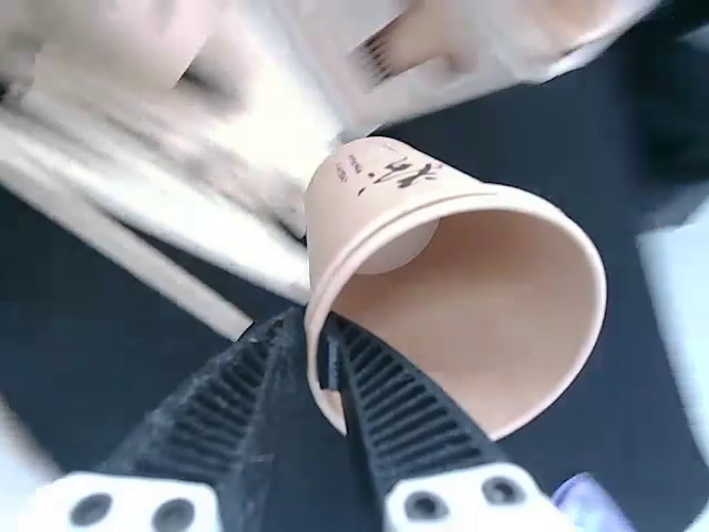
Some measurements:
Is the spot at pixel (235,68) more than 10 centimetres from where the picture was taken? Answer: yes
what is distance of the spot at pixel (663,360) to the camera
No need to be exact. Spell it out. Answer: forty-five centimetres
Camera-to-spot at pixel (168,259) range? No need to be exact. Spell it out. Answer: twenty-nine centimetres
The spot at pixel (19,307) — depth? No need to be exact. Spell it out. Answer: twenty-six centimetres
When you look at this picture and think about how far things are from the camera, which would you say is nearer, the spot at pixel (586,476) or the spot at pixel (85,241)? Answer: the spot at pixel (85,241)
Quick check: how far is the spot at pixel (586,476) from the spot at pixel (235,68)? No need to be exact. Spell it out. Answer: thirty-nine centimetres
I want to know how far the spot at pixel (616,325) is from the camera. No need to be exact. Spell it out. Answer: forty-three centimetres
